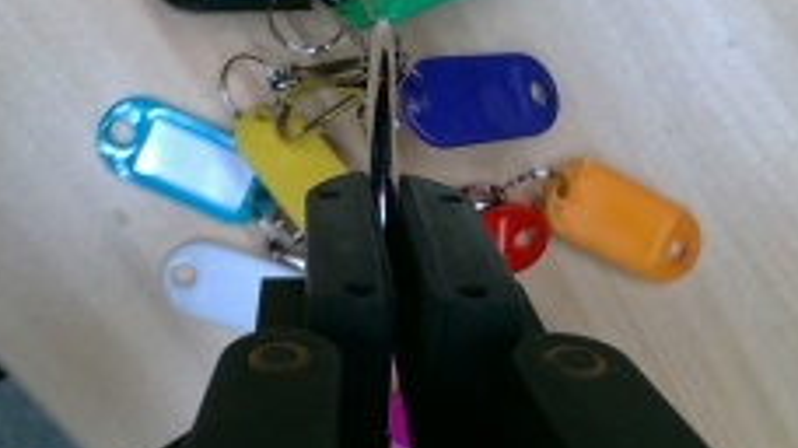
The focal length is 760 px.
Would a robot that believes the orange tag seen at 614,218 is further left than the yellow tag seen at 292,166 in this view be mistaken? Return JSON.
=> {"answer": "yes"}
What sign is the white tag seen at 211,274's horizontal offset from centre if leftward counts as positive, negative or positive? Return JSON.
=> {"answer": "positive"}
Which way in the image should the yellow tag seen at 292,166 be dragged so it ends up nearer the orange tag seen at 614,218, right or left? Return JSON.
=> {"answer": "right"}
